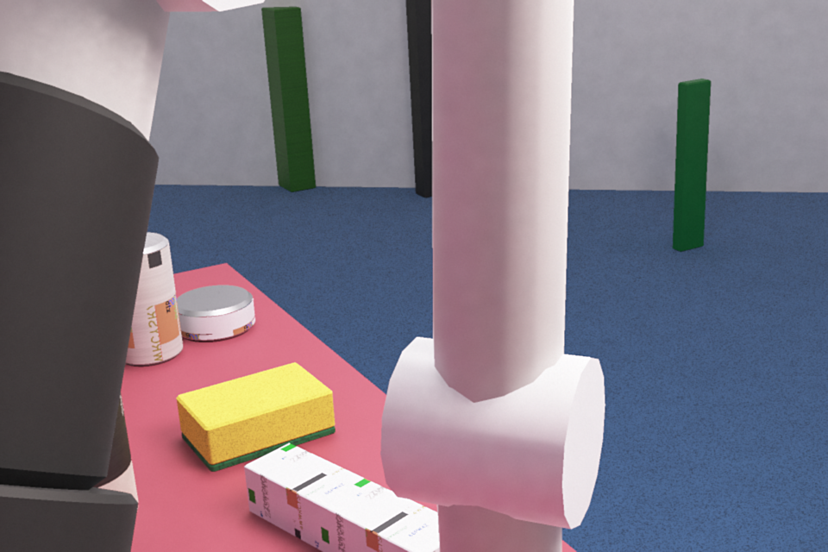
(1) The can at (216, 313) and the sponge at (255, 416): distance?
Solution: Around 10.1 in.
(2) For the sponge at (255, 416) and the spot at pixel (609, 424), whose distance to the camera is larger?
Solution: The spot at pixel (609, 424) is the farther one.
(3) Ranking the spot at pixel (532, 30) and the can at (216, 313) by distance from the camera, which comes out farther?
Solution: The can at (216, 313) is further.
(4) The spot at pixel (193, 425) and the spot at pixel (210, 294): how much farther off is the second one?
Solution: Around 10.7 in, I think.
